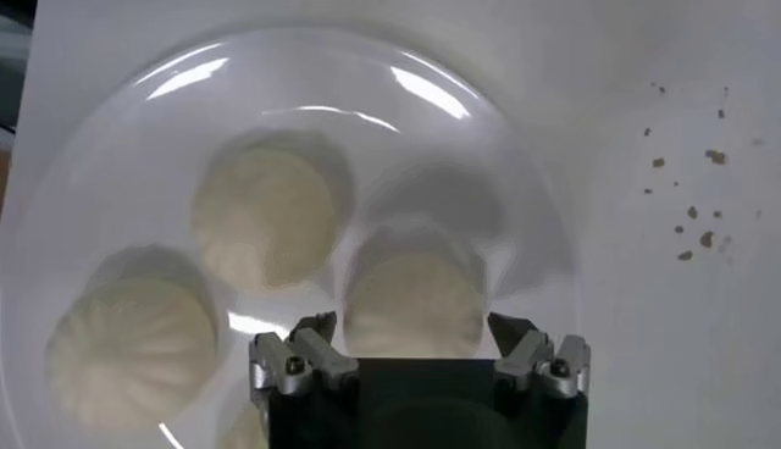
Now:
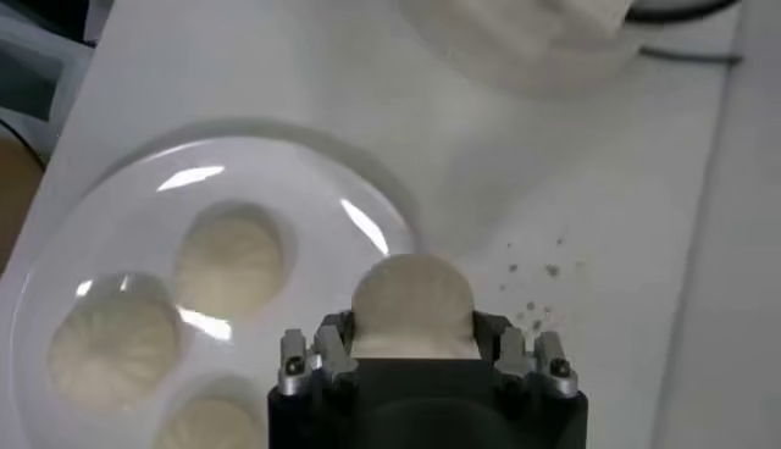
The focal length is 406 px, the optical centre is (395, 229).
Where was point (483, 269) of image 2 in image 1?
[618, 175]
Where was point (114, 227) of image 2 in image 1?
[108, 189]
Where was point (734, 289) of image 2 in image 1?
out of view
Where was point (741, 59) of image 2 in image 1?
out of view
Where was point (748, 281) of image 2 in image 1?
out of view
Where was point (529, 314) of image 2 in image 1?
[693, 230]
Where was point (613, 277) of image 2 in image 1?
out of view
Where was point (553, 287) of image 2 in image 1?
[723, 187]
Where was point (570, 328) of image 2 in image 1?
[758, 243]
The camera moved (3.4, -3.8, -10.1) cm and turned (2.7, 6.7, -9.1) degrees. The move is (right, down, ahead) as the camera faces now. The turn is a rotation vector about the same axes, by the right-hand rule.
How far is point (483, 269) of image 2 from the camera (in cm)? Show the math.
In image 1: (618, 175)
Lens distortion: small
Without the rotation = (618, 175) rotated by (-2.7, -6.7, 9.1) degrees = (563, 227)
Disparity in x = 563 - 483 = 80 px
Pixels from centre = 563 - 395 = 168 px
Depth = (focal length × move right - pixels from centre × move ahead) / disparity = (406 × 3.4 - 168 × (-10.1)) / 80 = (1380.4 - (-1696.8)) / 80 = 3077.2 / 80 = 38.5 cm
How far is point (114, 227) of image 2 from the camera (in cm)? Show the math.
In image 1: (108, 189)
Lens distortion: small
Without the rotation = (108, 189) rotated by (-2.7, -6.7, 9.1) degrees = (42, 152)
Disparity in y = 152 - 227 = -75 px
Pixels from centre = 152 - 229 = -77 px
Depth = (focal length × move down - pixels from centre × move ahead) / disparity = (406 × (-3.8) - (-77) × (-10.1)) / (-75) = (-1542.8 - 777.7) / (-75) = -2320.5 / (-75) = 30.9 cm
